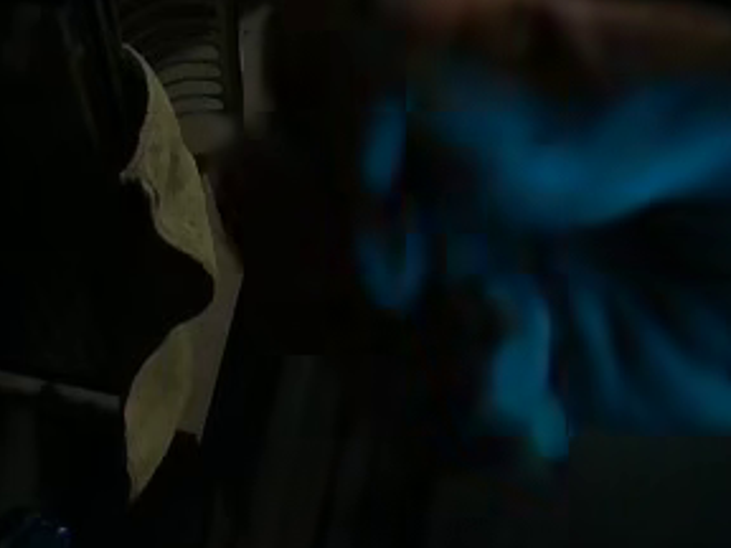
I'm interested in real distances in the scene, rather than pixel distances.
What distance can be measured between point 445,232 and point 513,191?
0.047 ft

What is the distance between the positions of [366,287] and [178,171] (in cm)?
28.9

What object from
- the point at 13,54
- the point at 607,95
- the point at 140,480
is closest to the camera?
the point at 607,95

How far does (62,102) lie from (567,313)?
0.924ft

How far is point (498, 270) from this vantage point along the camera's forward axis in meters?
0.155

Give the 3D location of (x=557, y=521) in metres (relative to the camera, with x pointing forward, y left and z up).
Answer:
(0.742, -0.135, -0.175)

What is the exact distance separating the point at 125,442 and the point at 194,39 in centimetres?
30.4

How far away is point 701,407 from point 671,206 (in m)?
0.051

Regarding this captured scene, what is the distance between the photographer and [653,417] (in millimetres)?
181

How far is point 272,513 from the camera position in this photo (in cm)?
74.6

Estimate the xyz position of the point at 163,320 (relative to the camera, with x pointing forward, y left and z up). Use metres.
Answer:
(0.467, 0.091, -0.021)

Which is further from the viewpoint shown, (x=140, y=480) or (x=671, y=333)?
(x=140, y=480)

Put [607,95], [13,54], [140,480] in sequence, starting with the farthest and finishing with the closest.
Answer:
[140,480], [13,54], [607,95]

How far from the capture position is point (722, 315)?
0.168 metres

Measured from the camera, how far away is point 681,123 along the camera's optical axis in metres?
0.132

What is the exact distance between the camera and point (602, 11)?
0.132 meters

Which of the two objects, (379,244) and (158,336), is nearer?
(379,244)

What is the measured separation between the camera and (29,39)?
361 mm

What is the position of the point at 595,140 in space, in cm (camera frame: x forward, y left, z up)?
(13.2, -2.7, 1.6)

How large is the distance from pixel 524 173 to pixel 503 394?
48mm

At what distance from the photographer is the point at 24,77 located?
38.3cm

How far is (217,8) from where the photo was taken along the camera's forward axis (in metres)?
0.693
